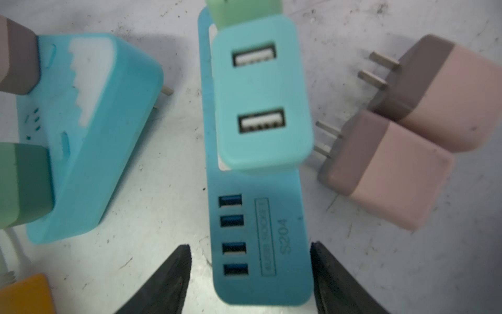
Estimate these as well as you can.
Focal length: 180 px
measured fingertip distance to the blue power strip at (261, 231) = 0.7 inches
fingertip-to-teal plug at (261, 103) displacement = right by 0.2 inches, up by 3.0 inches, back by 0.6 inches
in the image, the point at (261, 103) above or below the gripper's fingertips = above
